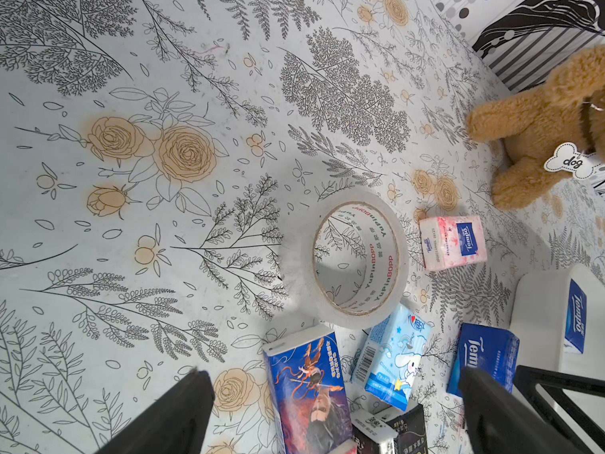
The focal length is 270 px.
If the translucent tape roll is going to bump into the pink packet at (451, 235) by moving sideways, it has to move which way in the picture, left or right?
Right.
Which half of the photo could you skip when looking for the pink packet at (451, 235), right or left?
Left.
